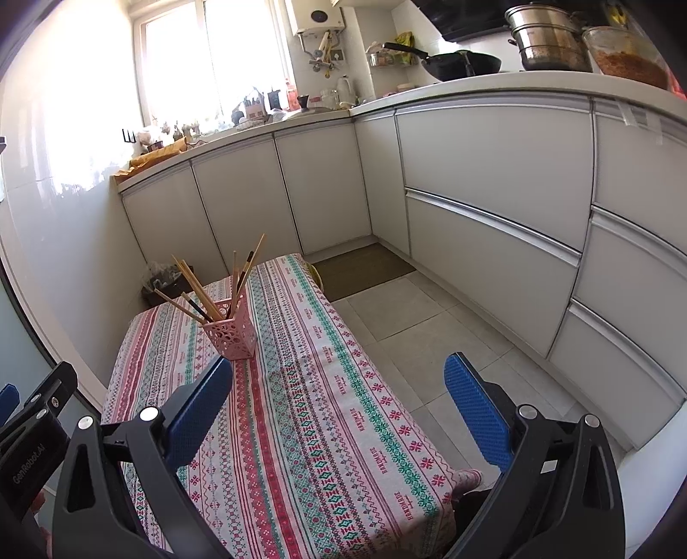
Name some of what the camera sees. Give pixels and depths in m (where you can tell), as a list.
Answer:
- patterned tablecloth (309, 413): 0.351 m
- wok (455, 60)
- pink perforated holder (232, 334): 0.444 m

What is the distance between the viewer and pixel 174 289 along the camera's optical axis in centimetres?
93.6

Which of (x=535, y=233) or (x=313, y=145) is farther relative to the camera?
(x=313, y=145)

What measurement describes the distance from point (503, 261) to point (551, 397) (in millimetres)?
423

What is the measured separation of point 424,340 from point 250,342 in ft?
1.90

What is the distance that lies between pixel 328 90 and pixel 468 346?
1.65m

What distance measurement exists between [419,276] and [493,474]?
879mm

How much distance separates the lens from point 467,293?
0.83 m

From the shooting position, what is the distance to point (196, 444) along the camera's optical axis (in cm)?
7.5

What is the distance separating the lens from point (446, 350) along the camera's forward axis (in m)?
0.78

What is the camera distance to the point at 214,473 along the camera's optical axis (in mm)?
271

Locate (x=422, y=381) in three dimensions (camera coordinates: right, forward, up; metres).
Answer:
(0.242, 0.705, -0.280)

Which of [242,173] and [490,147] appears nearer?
[490,147]

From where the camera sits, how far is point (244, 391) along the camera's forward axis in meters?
0.40

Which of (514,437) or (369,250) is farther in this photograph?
(369,250)

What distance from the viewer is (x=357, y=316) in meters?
1.01

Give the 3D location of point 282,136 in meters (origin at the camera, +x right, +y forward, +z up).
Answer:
(-0.256, 1.058, 0.673)

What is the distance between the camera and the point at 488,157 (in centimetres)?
53.1
